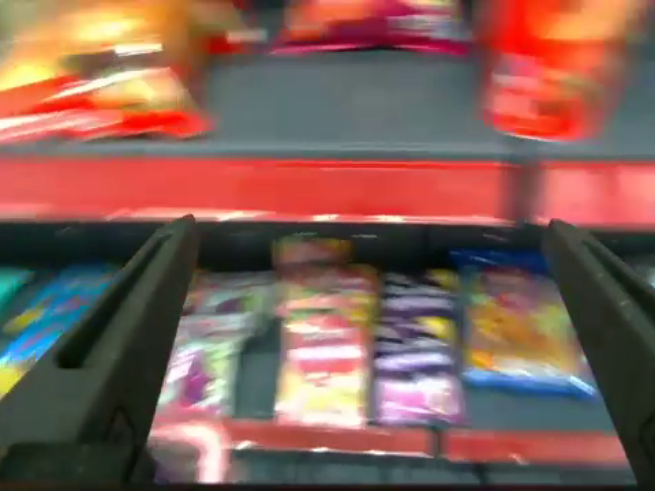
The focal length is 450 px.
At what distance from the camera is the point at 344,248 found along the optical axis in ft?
2.48

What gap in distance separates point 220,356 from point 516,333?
415 millimetres

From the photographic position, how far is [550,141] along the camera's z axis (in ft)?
0.87

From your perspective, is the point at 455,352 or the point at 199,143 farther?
the point at 455,352

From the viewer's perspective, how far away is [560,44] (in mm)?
244

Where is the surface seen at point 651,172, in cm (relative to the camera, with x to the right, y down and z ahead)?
(18.4, -4.1, 24.6)

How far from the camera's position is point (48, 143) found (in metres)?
0.30

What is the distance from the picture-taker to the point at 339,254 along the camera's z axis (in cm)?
76.0

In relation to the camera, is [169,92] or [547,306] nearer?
[169,92]

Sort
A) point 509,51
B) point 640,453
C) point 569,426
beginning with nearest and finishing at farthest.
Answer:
point 640,453, point 509,51, point 569,426

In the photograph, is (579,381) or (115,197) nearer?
(115,197)

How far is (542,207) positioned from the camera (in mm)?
264

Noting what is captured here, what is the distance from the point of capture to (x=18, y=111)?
0.30 meters

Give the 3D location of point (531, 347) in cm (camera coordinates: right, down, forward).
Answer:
(27.9, 13.9, 59.4)

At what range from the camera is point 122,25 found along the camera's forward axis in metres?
0.30

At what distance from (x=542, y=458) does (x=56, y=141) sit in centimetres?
62.8

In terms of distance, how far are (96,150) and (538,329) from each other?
0.58m

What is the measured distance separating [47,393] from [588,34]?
0.28 meters

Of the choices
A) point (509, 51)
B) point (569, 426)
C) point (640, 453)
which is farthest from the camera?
point (569, 426)

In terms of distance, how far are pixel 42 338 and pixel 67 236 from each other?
197 mm

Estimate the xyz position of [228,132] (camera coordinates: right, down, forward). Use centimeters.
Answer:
(-6.5, -7.4, 29.8)

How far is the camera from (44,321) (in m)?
0.71

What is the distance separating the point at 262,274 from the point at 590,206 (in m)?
0.58
